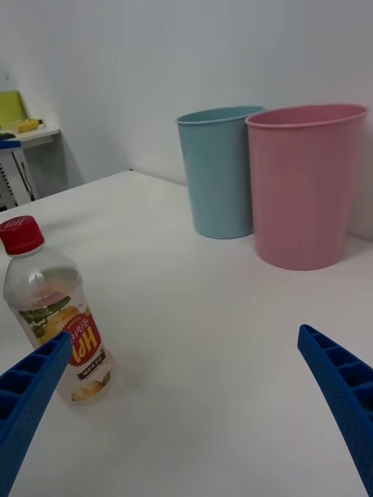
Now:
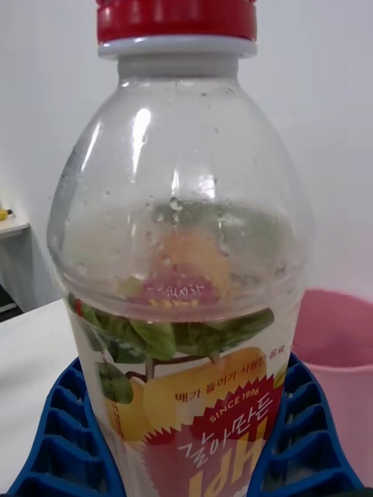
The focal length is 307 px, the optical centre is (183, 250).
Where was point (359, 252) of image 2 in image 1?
[343, 70]
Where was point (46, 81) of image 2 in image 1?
out of view
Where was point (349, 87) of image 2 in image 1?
out of view
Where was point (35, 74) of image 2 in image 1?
out of view
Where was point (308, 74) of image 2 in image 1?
out of view
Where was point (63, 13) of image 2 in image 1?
out of view
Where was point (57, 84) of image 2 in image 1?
out of view
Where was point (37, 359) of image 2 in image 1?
[76, 215]
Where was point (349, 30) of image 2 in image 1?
out of view
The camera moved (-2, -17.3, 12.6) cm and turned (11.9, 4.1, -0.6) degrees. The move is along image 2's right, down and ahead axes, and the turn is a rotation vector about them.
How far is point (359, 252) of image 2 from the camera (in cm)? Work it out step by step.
Same point in image 1: (343, 70)
Lens distortion: too large to triangulate
Depth ≈ 39.7 cm
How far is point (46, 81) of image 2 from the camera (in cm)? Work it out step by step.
Same point in image 1: out of view, so can't triangulate
Depth ≈ 97.1 cm
